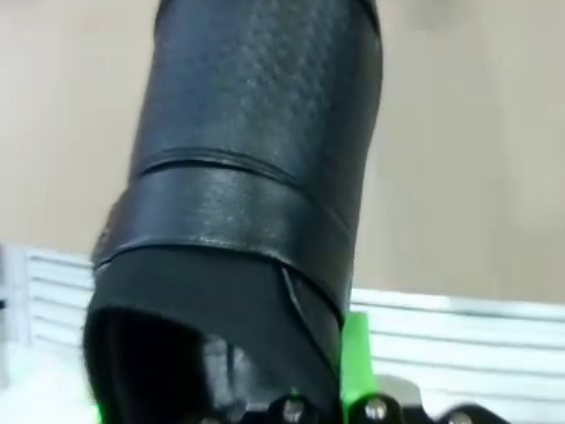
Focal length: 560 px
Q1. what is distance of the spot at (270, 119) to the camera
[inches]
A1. Depth: 5.1 in.

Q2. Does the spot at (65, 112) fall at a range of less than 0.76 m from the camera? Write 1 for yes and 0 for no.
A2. 1

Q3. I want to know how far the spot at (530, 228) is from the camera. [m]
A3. I'd estimate 0.391 m.

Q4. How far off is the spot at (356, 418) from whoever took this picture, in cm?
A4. That's 10.4 cm.

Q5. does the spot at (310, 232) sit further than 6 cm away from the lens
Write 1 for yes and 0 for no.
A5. 1

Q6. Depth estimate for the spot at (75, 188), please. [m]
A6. 0.549 m, roughly.

